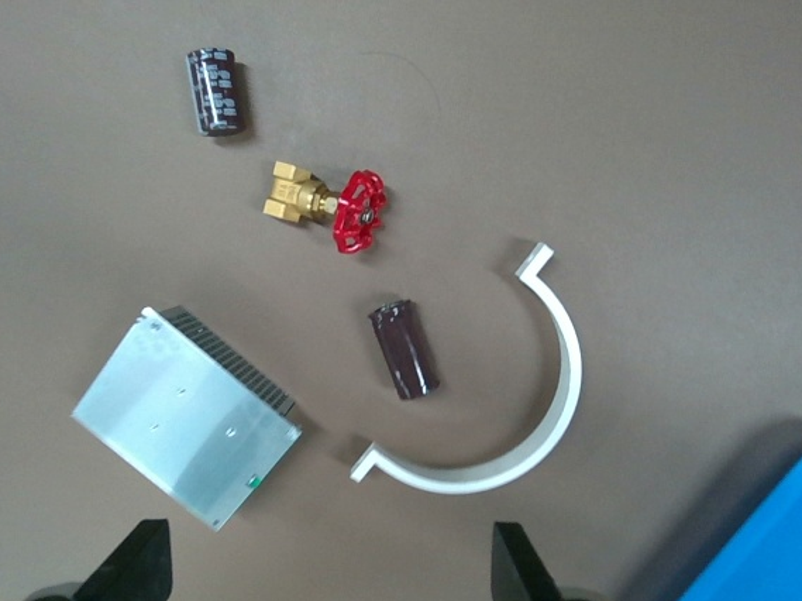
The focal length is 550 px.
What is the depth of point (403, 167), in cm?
35.5
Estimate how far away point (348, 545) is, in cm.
41.3
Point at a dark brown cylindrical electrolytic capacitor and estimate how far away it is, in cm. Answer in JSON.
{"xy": [396, 323], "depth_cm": 35.6}
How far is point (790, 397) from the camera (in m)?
0.358
